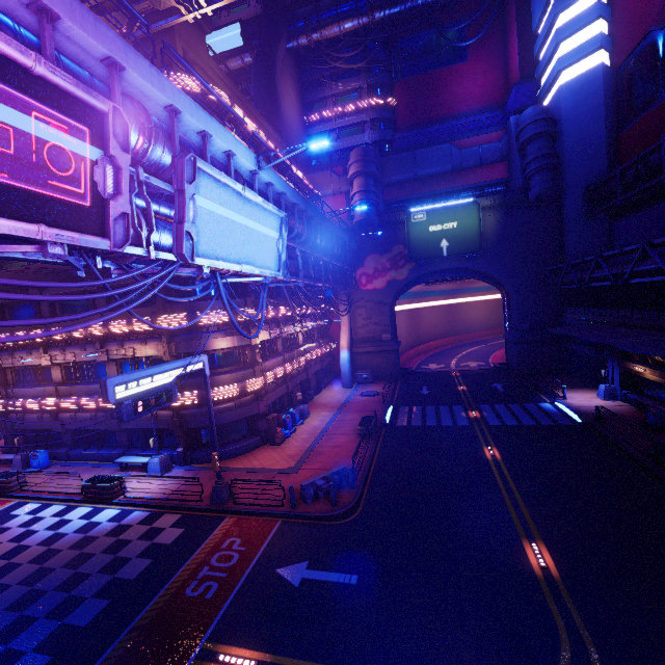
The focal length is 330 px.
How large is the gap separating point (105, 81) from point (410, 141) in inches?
1754

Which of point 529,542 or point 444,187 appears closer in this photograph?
point 529,542

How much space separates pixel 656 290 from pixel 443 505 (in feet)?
60.0

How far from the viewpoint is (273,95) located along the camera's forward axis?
37.1 m

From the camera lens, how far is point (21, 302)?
24.1 metres

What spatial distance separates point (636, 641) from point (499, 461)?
955cm

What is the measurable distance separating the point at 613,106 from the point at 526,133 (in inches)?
263

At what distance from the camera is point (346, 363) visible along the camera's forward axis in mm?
36094

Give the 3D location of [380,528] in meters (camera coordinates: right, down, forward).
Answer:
(1.94, 7.88, 13.38)

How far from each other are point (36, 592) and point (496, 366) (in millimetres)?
40454

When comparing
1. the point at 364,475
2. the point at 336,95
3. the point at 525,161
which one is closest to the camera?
the point at 364,475

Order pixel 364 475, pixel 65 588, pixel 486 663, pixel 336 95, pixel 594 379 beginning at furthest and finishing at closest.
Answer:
1. pixel 336 95
2. pixel 594 379
3. pixel 364 475
4. pixel 65 588
5. pixel 486 663

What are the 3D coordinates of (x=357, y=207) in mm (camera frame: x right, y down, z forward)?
(1784, -8773, 23297)

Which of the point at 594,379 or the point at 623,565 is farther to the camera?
the point at 594,379

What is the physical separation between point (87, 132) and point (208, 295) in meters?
14.5

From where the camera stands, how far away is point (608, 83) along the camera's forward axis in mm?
28656

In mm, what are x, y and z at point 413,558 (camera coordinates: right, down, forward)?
(2819, 7912, 11641)

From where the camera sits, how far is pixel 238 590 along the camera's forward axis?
1104 centimetres

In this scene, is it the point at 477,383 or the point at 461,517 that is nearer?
the point at 461,517

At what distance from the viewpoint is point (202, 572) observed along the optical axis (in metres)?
12.0

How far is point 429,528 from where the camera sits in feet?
42.9

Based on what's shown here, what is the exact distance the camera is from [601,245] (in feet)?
99.3

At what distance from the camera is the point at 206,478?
18.8 metres
